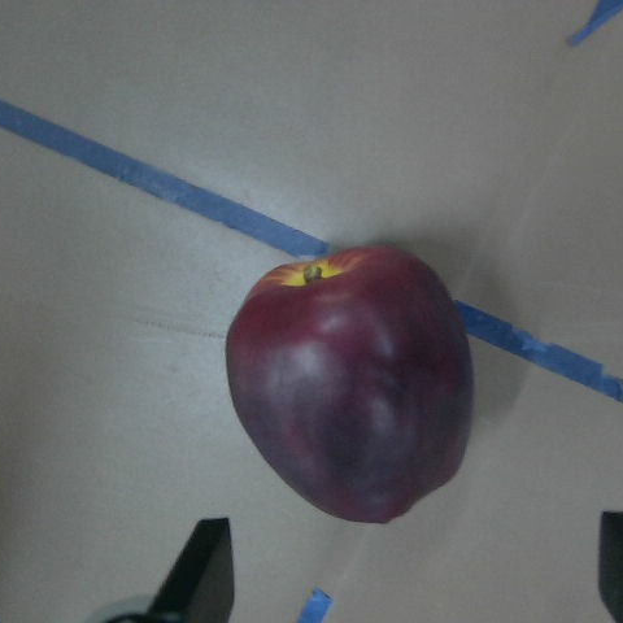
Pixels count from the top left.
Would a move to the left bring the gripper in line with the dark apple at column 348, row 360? yes
